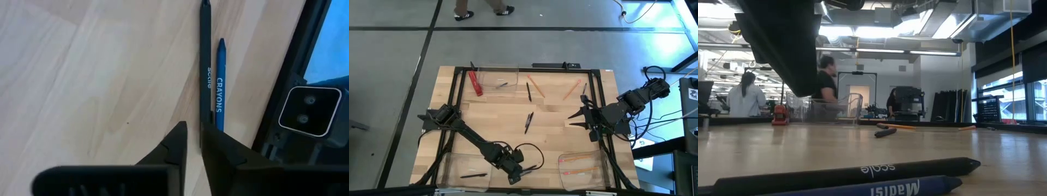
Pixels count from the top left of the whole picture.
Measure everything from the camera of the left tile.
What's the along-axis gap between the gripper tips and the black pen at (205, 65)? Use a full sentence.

Moving straight along its axis, the tool tip reaches the level of the black pen at (205, 65) after 59 millimetres.

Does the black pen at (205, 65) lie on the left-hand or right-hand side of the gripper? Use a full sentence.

Measured against the claw, the black pen at (205, 65) lies right.

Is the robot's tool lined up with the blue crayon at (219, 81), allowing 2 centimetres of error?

No.

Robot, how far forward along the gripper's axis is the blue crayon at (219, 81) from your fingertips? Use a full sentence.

The along-axis distance from the fingertips to the blue crayon at (219, 81) works out to 60 millimetres.

